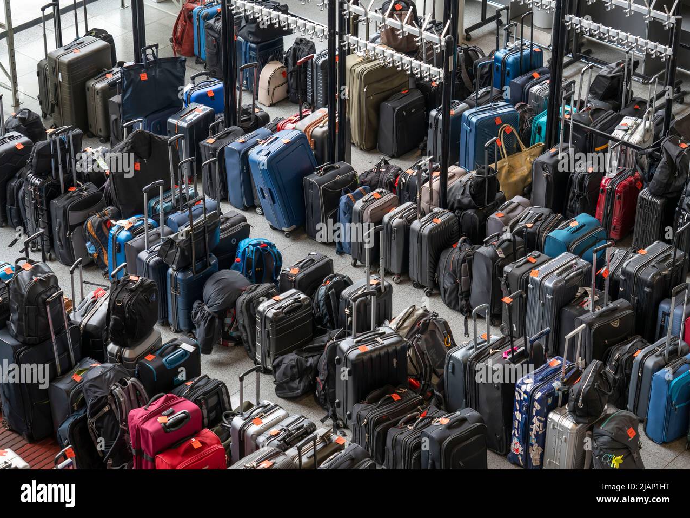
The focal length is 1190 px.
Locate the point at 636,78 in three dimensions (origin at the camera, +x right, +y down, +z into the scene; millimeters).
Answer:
(3223, -1995, 13125)

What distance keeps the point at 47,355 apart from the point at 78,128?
405 cm

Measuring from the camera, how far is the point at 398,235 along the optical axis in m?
9.83

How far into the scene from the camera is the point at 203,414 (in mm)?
8109

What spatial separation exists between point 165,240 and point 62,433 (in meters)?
1.99

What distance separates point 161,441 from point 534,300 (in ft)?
10.1

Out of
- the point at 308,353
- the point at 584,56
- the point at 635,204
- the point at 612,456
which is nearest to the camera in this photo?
the point at 612,456

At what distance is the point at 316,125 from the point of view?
443 inches

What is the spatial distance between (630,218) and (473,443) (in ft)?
12.3

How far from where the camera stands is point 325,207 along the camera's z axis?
10383 millimetres

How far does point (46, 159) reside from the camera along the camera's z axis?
1017 centimetres

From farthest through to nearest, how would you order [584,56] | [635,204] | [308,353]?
1. [584,56]
2. [635,204]
3. [308,353]

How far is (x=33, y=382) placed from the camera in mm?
8078

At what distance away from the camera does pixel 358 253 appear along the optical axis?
10234mm

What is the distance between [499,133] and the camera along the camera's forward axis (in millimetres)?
10547

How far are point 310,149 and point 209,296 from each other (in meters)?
2.10

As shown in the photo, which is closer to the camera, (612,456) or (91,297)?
(612,456)

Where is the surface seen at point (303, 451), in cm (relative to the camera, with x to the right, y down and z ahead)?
(-26, 118, 731)

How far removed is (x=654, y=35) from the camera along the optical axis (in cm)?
1361

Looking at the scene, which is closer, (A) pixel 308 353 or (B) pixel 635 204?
(A) pixel 308 353

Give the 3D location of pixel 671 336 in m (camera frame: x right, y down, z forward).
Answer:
(2.31, 0.55, 8.41)

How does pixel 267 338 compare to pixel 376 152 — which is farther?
pixel 376 152

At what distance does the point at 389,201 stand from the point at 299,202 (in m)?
0.98
